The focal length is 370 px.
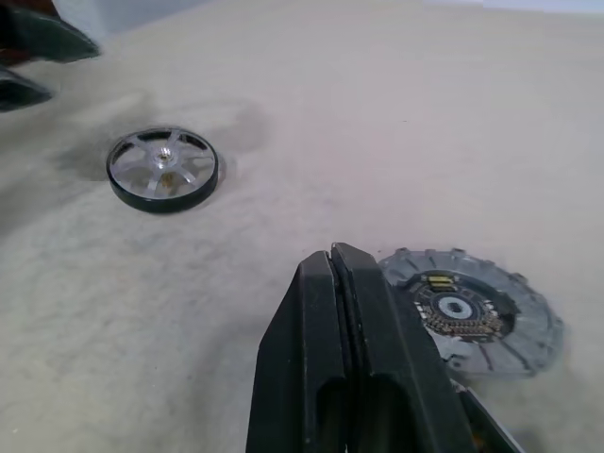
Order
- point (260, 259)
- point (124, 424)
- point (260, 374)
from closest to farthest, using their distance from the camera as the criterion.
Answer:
point (260, 374) < point (124, 424) < point (260, 259)

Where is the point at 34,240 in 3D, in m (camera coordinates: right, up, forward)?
(-0.167, -0.008, 0.236)

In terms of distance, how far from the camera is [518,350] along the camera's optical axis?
0.156m

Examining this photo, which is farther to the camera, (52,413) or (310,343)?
(52,413)

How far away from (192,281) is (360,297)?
0.549 ft

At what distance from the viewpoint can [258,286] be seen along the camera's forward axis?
21.5 cm

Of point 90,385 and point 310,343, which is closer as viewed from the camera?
point 310,343

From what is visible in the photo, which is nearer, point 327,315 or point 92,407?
point 327,315

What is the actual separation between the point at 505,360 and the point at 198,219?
19.2 cm

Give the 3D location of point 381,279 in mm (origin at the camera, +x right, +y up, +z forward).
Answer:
(17, -11, 75)

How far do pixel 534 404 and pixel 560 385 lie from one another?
0.051ft

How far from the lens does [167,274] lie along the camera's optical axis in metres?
0.223

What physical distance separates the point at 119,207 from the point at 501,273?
242mm

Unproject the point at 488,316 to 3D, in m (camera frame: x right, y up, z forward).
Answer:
(0.091, -0.043, 0.176)

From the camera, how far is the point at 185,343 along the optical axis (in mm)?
194

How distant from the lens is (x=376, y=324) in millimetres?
65

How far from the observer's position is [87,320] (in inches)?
7.92

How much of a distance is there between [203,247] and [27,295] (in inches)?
3.97

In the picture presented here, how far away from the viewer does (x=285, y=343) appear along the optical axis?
0.066 meters

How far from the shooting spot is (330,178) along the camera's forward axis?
273 mm

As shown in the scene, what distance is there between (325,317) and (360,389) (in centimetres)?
1.3

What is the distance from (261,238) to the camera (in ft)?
0.785

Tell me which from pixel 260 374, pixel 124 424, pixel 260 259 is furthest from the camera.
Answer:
pixel 260 259
